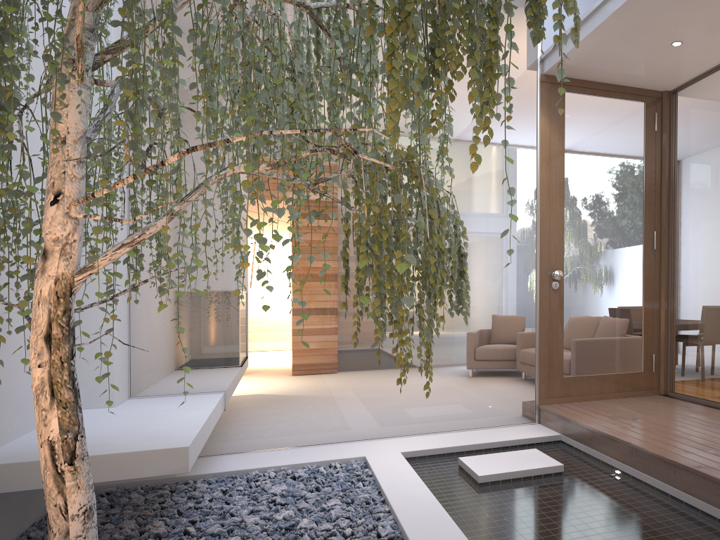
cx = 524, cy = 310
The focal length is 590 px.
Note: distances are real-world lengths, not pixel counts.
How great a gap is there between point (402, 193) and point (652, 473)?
7.17ft

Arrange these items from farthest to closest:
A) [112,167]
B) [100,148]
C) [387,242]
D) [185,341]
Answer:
1. [185,341]
2. [112,167]
3. [387,242]
4. [100,148]

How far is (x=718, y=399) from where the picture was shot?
4261 mm

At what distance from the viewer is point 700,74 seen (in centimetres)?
443

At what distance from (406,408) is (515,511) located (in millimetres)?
1546

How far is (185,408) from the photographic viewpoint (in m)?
3.11

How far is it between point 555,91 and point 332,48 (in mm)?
2611

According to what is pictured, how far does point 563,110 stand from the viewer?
1360mm

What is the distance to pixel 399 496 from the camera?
111 inches

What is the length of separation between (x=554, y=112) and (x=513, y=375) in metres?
1.98

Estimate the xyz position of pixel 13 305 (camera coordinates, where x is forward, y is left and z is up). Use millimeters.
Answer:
(1760, 1529, 13)

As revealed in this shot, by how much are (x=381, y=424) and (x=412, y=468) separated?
2.59ft

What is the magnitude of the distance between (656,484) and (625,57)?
2.85 m

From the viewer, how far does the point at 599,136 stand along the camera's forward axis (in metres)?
4.59

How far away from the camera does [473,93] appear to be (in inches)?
49.9

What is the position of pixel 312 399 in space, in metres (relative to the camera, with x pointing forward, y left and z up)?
(3.82, 1.37, -0.58)

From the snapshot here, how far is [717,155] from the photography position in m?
4.27

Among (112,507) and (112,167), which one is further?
(112,507)

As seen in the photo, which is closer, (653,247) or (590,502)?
(590,502)

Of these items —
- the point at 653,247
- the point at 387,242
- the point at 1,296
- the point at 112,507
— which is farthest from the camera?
the point at 653,247

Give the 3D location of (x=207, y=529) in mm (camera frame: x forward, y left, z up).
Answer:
(2517, 1339, -933)

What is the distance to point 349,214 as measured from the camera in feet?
5.08

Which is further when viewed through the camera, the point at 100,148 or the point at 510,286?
the point at 510,286
